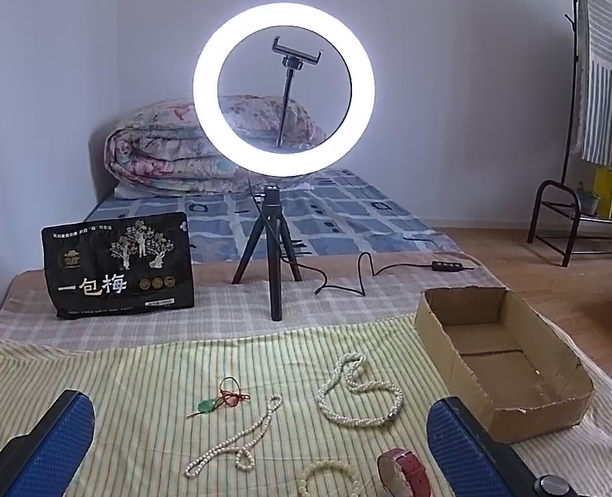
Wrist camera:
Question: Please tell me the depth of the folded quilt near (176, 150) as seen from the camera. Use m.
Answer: 1.249

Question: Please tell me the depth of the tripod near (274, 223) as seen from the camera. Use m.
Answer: 0.628

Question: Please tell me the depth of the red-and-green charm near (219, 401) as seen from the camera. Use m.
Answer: 0.430

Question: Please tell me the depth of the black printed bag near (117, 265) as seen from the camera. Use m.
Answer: 0.571

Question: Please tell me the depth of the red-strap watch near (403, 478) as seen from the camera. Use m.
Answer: 0.299

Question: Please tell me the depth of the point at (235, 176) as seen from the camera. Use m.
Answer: 1.343

